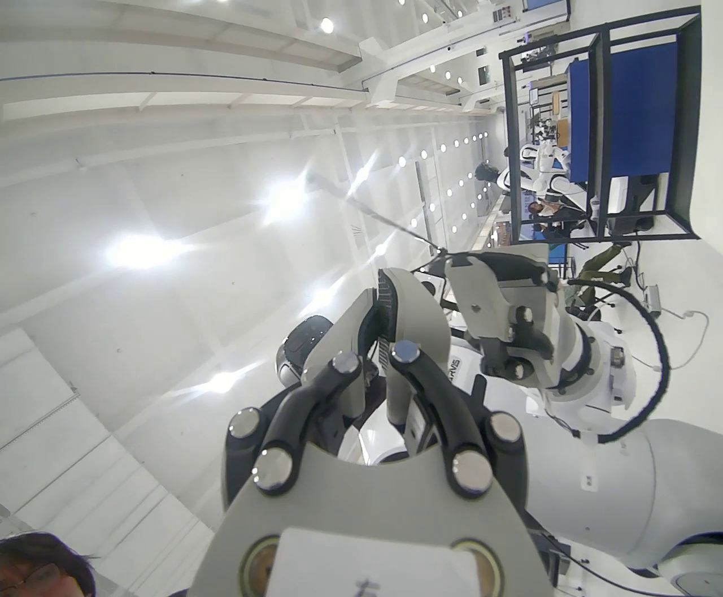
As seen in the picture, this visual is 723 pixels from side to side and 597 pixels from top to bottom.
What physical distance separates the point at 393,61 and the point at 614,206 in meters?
5.83

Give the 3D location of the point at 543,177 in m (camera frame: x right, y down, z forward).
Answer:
(1.596, -1.036, 2.561)

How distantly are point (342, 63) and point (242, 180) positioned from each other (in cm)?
369.3

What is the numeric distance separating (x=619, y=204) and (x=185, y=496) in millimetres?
7028

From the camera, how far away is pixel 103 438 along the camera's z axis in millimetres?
3257

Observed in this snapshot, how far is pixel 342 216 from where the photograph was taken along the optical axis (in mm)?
6303

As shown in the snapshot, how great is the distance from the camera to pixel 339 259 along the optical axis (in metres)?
6.35

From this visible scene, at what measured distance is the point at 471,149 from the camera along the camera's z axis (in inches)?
339.45

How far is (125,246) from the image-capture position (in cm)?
352.3

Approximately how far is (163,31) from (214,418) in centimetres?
596.4

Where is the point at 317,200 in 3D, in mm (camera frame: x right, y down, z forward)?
(-1221, -1855, 5802)

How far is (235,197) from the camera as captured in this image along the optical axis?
4.62 metres

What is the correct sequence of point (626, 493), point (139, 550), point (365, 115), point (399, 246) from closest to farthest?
1. point (626, 493)
2. point (139, 550)
3. point (365, 115)
4. point (399, 246)

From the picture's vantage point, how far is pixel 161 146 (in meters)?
3.72

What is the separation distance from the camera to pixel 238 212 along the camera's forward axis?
4662mm

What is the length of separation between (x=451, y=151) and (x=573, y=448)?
9205mm

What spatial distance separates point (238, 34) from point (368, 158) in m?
3.52

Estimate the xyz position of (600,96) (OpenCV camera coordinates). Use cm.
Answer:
(91.4, -77.8, 105.6)

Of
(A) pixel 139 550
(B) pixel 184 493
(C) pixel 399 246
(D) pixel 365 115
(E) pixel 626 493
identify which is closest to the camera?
(E) pixel 626 493

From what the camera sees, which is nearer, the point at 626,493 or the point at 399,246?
the point at 626,493

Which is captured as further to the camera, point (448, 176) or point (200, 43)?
point (448, 176)

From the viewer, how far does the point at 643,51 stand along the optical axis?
1.12 metres
